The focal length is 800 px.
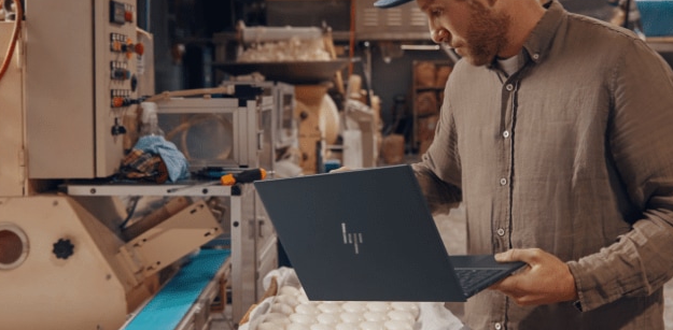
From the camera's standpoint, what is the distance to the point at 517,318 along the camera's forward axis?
152 cm

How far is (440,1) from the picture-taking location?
1.47m

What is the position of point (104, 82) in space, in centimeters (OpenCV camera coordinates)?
(-73, -26, 260)

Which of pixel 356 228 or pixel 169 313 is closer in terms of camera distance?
pixel 356 228

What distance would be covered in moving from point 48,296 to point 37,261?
0.38 feet

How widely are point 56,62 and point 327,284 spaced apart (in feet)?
4.90

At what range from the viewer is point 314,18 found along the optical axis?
9232 millimetres

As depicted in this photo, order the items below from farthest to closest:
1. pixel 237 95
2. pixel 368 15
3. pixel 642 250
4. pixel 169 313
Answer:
pixel 368 15, pixel 237 95, pixel 169 313, pixel 642 250

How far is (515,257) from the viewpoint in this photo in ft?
4.41

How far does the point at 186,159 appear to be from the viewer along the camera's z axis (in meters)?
2.91

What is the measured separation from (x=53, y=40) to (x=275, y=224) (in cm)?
142

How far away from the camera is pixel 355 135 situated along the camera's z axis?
23.1ft

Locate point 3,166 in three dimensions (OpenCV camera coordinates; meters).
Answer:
(-1.03, 0.00, 2.59)

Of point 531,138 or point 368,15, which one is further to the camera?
point 368,15

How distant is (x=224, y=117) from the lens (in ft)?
9.86

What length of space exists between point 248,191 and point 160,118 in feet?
2.03

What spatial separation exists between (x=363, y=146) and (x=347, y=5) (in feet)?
7.46

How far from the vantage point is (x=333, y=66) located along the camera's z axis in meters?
5.73

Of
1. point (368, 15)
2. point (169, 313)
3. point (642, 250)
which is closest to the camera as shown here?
point (642, 250)

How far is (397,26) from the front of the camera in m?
9.29

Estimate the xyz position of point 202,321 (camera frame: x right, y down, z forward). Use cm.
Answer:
(-43, 51, 262)

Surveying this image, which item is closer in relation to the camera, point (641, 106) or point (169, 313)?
point (641, 106)

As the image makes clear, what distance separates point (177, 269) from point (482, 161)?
1.79m
